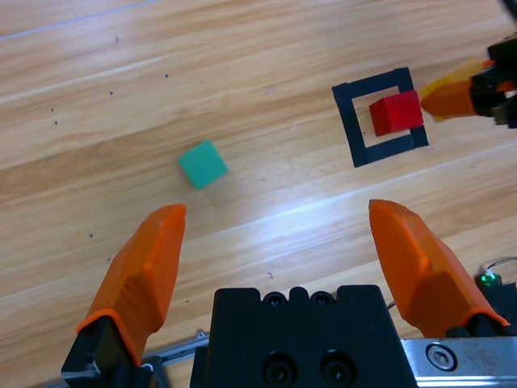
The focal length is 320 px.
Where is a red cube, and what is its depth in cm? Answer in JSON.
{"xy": [396, 112], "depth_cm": 35.0}
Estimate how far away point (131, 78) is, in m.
0.37
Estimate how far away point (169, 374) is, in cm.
37.4
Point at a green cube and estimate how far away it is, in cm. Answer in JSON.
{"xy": [202, 163], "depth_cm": 33.6}
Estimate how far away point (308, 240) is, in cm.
38.8
